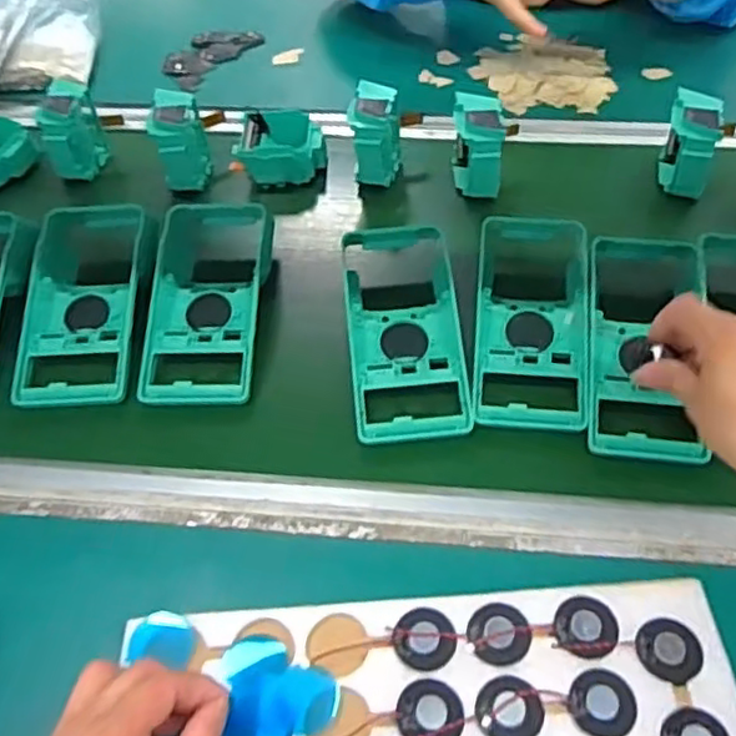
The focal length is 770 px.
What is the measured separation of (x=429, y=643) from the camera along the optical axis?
42.8 cm

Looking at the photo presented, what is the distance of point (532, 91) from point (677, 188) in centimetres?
22.2

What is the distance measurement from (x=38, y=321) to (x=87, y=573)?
0.217 m

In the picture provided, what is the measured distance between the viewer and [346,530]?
489 mm

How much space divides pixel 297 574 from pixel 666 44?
78.9cm

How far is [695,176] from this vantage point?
2.174 ft

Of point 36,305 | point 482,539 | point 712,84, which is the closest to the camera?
point 482,539

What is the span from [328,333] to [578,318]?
192mm

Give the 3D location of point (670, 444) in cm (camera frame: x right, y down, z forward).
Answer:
(20.0, 5.0, 50.1)

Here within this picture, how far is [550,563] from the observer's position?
46.6 cm

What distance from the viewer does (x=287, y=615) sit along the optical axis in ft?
1.467

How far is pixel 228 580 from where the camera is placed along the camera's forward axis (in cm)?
48.4

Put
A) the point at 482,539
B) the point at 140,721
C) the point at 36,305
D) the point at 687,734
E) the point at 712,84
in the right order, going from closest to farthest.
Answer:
the point at 140,721
the point at 687,734
the point at 482,539
the point at 36,305
the point at 712,84

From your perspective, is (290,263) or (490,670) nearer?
(490,670)

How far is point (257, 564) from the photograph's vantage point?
1.593 ft

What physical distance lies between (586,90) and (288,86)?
1.086ft

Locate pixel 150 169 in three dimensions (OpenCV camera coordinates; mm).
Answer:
(-223, -206, 796)

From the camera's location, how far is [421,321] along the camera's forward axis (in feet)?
1.919

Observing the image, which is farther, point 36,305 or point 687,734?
point 36,305

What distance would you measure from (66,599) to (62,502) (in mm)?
64

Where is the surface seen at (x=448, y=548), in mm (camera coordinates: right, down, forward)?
(51, 111, 477)

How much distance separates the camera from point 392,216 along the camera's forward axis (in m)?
0.725

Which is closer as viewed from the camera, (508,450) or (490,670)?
(490,670)
